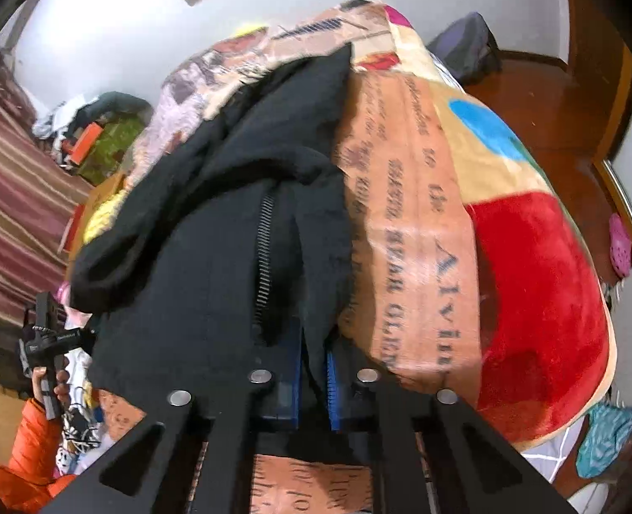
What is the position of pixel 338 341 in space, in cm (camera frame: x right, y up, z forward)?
(0.9, -3.3, 9.6)

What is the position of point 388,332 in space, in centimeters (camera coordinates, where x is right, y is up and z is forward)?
(3.7, -3.8, 12.2)

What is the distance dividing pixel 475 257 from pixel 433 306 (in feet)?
0.13

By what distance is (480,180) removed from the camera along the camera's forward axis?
16.1 centimetres

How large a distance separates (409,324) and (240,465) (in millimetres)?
103

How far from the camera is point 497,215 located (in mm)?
134

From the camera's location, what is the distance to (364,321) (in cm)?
12.7

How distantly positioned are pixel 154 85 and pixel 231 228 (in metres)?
1.85

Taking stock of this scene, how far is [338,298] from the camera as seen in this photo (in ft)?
0.36

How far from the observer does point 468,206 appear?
0.15 meters

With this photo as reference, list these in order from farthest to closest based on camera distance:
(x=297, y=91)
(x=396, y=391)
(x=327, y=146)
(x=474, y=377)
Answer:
(x=297, y=91) → (x=327, y=146) → (x=474, y=377) → (x=396, y=391)

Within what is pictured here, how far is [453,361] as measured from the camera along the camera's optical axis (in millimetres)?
108

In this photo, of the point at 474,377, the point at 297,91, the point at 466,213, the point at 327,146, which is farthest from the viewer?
the point at 297,91

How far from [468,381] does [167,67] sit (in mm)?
1900

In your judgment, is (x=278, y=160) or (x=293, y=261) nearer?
(x=293, y=261)

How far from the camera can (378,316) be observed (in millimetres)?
127

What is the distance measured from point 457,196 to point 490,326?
91 mm

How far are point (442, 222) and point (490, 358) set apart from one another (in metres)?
0.09

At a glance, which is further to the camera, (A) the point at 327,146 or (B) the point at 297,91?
(B) the point at 297,91

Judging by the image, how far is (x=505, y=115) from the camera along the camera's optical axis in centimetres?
80.4

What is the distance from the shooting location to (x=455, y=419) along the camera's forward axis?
5.3cm

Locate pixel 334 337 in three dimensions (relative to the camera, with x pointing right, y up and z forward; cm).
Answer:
(0.7, -3.2, 9.9)
